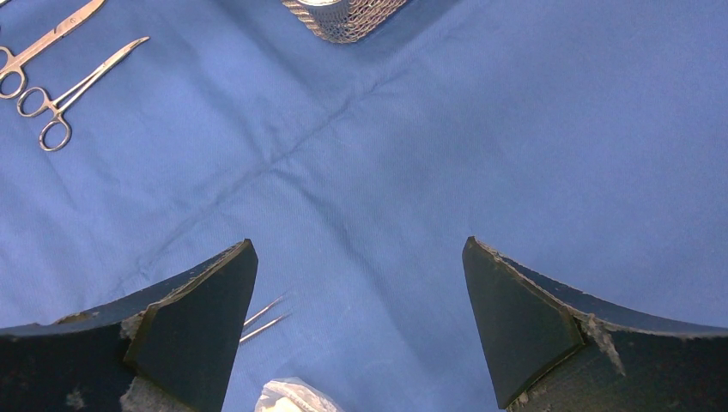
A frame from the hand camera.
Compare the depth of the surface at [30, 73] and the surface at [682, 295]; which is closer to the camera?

Going with the surface at [682, 295].

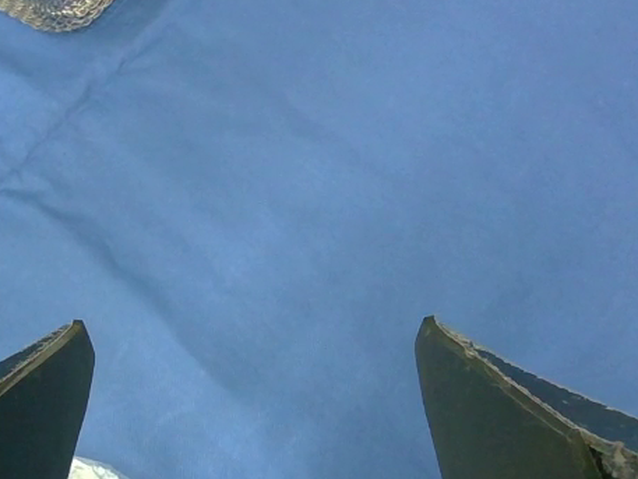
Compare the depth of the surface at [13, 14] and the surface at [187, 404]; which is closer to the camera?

Going with the surface at [187, 404].

